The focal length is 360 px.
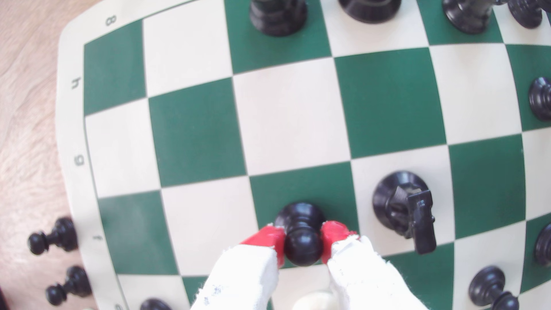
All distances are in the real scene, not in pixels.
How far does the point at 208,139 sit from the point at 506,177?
120mm

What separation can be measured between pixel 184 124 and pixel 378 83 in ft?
0.244

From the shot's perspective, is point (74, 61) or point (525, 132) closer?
point (525, 132)

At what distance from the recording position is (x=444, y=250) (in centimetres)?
12.3

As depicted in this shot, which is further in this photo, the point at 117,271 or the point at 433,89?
the point at 117,271

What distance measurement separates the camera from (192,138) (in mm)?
132

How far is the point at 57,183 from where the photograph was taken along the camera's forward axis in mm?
144

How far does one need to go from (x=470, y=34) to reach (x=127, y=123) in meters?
0.146

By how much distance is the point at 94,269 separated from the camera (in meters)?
0.144

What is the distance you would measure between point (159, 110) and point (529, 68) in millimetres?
158

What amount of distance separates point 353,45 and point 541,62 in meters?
0.090

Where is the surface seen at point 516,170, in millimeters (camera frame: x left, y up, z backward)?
(-93, -3, -116)

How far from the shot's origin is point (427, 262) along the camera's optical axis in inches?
4.88

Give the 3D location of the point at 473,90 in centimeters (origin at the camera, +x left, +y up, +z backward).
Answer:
(-7.1, 2.8, -11.7)

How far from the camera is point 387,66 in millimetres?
121

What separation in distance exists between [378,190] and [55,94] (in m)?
0.160

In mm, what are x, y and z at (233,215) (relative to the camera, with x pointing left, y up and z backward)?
(21, -20, -132)

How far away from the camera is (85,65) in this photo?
0.448ft

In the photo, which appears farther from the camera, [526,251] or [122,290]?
[122,290]

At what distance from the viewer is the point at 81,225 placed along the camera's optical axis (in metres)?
0.143

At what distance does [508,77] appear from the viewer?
0.374 ft
